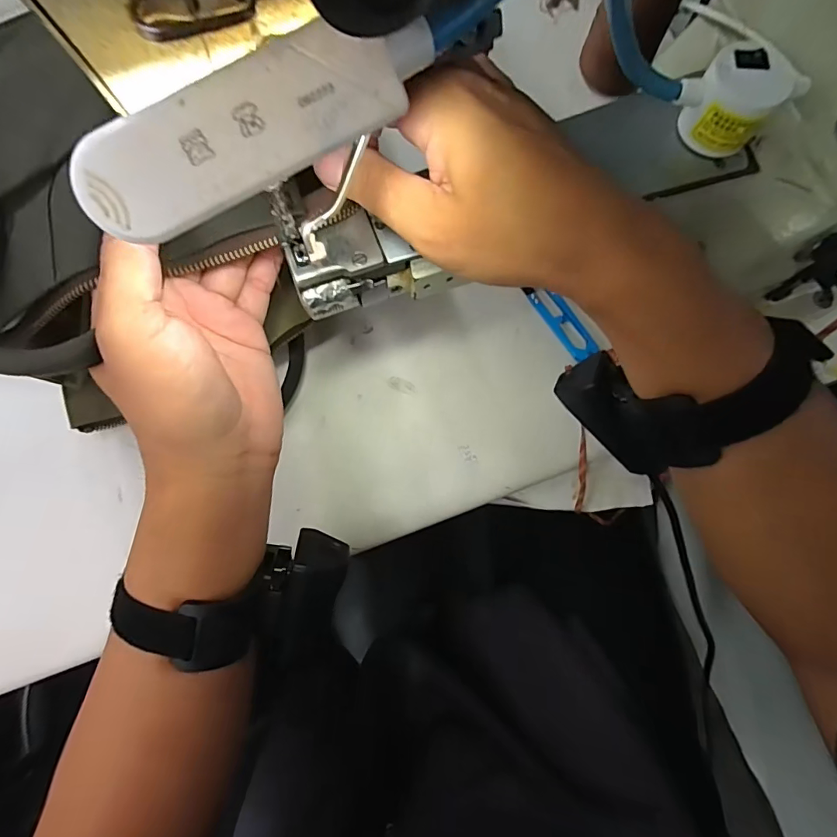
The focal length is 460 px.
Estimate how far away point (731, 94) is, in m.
0.205
